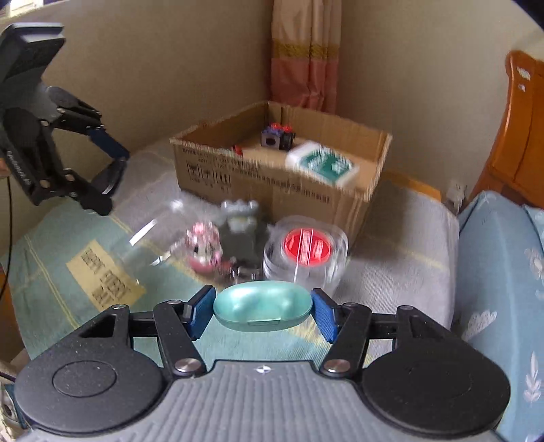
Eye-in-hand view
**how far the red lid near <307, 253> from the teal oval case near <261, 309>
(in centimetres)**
11.5 cm

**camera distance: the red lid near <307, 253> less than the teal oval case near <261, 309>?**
no

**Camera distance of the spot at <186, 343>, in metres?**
0.068 m

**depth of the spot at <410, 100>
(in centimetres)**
82.3 cm

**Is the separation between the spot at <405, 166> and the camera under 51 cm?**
no

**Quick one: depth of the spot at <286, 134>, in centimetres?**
41.2 cm

